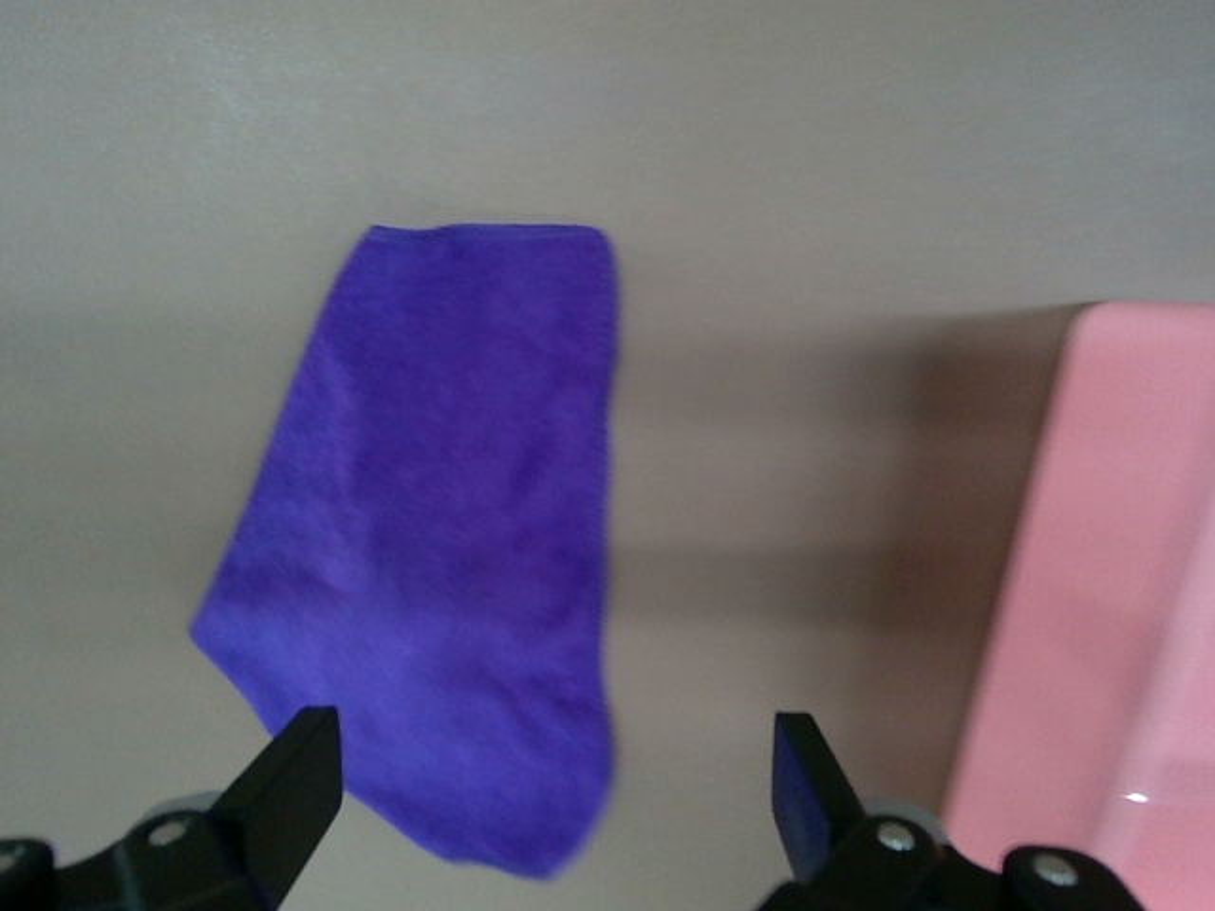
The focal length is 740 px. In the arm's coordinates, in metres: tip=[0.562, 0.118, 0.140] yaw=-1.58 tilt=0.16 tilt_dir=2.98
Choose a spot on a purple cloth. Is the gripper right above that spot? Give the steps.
Purple cloth: pixel (407, 583)
Spot straight below the gripper: (589, 512)
Error right in the image: about -0.077 m
Error up in the image: about -0.030 m
Image right, in the arm's axes = (cos(yaw), sin(yaw)) = (cos(-1.58), sin(-1.58)) = (-0.009, -1.000)
Image up, in the arm's axes = (-sin(yaw), cos(yaw)) = (1.000, -0.009)
Move = error right * image right + error up * image up = -0.077 * (-0.009, -1.000) + (-0.030) * (1.000, -0.009) = (-0.029, 0.077) m
Target = tip + move = (0.562, 0.118) + (-0.029, 0.077) = (0.533, 0.195) m
Length of the move = sqrt((-0.029)^2 + 0.077^2) = 0.082 m
Lined up (within 0.02 m)? 0.082 >= 0.02, so no
